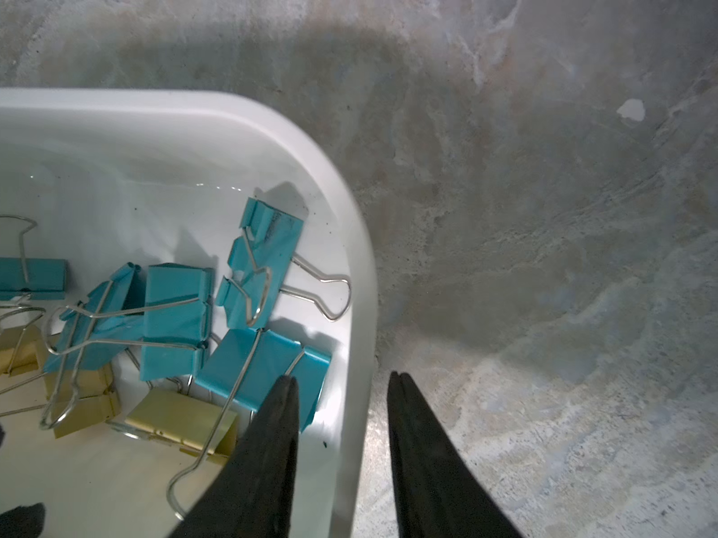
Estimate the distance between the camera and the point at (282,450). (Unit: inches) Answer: 2.6 in
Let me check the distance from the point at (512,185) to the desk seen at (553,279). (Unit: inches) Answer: 1.6 in
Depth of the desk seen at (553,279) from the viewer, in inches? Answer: 5.1 in
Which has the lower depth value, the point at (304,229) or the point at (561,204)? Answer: the point at (561,204)
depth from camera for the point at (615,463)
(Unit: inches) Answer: 5.1 in
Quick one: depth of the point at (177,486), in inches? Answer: 5.9 in
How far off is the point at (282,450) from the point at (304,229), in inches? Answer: 4.2 in
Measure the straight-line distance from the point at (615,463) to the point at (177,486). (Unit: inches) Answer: 7.8 in
